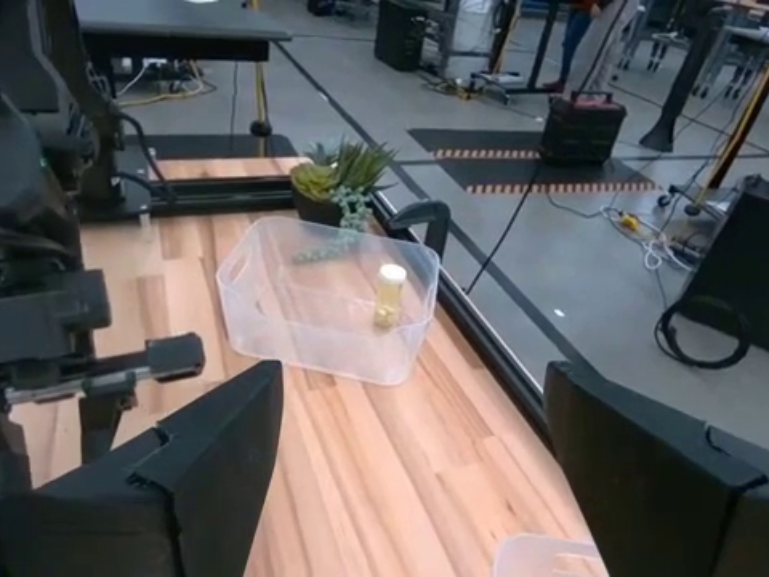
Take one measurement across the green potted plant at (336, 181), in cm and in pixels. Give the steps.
True span ≈ 11.6 cm
Edges: (290, 174), (378, 188)
Span in the image = √((378 − 290)² + (188 − 174)²) = 89 px
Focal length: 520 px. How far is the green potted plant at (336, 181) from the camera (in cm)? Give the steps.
Depth = focal length × true span / span in the image = 520 × 11.6 / 89 = 67.8 cm
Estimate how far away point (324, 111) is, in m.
3.690
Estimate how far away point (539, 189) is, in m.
3.040
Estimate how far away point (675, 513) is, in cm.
6.8
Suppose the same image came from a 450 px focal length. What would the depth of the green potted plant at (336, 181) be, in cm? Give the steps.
Depth = focal length × true span / span in the image = 450 × 11.6 / 89 = 58.7 cm
